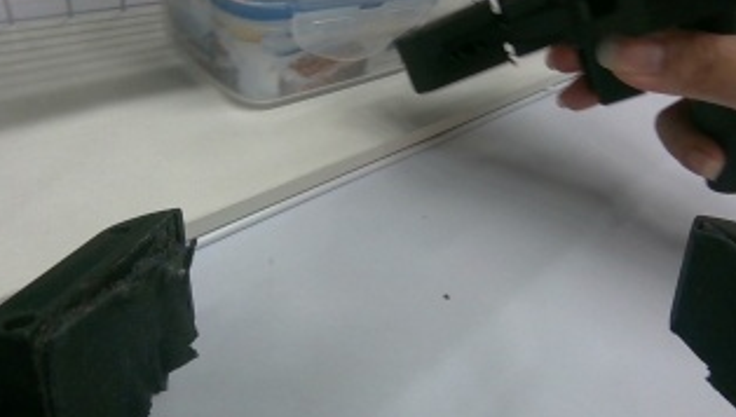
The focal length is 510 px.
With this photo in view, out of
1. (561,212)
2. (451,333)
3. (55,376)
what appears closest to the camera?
(55,376)

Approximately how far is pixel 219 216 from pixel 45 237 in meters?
0.054

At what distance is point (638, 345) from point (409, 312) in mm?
91

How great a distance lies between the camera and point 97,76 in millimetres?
229

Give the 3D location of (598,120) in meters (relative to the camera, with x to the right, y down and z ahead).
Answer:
(0.147, -0.056, 0.320)

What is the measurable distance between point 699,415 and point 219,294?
0.564ft

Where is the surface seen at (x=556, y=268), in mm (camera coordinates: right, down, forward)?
(80, 25, 214)

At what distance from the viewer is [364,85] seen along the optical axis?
10.56 inches

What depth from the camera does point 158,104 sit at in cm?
22.2

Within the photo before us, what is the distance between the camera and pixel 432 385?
16.3 centimetres

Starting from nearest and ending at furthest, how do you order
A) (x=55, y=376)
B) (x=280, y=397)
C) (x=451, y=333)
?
(x=55, y=376) → (x=280, y=397) → (x=451, y=333)

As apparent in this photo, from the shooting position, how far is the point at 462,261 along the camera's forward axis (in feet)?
0.678

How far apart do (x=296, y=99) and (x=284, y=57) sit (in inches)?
1.16

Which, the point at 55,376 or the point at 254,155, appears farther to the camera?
the point at 254,155

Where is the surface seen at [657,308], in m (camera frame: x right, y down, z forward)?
(0.121, 0.042, 0.207)

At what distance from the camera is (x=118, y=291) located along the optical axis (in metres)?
0.067

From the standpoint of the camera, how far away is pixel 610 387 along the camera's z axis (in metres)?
0.174

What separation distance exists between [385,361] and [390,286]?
3.2 centimetres

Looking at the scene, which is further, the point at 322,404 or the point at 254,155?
the point at 254,155

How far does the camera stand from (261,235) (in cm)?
19.8

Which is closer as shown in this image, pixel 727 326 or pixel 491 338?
pixel 727 326

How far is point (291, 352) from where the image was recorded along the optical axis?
163 mm

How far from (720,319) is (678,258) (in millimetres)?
180
